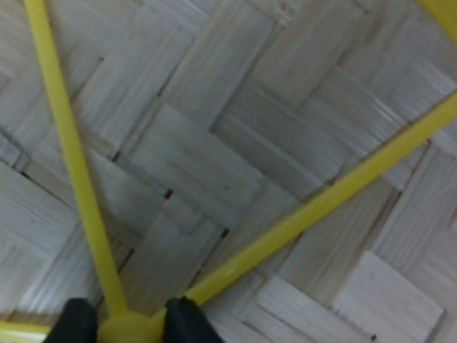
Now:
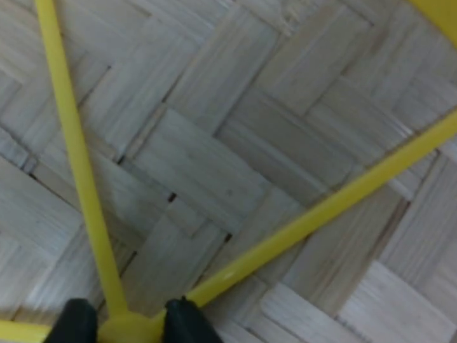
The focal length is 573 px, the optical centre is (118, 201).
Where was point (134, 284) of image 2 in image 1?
moved
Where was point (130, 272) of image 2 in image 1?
moved
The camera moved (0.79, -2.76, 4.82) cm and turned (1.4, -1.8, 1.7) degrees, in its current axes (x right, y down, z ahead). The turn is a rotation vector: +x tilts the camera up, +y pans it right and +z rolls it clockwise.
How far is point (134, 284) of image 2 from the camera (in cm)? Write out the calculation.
Same point in image 1: it moved, so can't triangulate
Depth by eye ≈ 13.6 cm
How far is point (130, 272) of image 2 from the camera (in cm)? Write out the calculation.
Same point in image 1: it moved, so can't triangulate
Depth by eye ≈ 13.7 cm
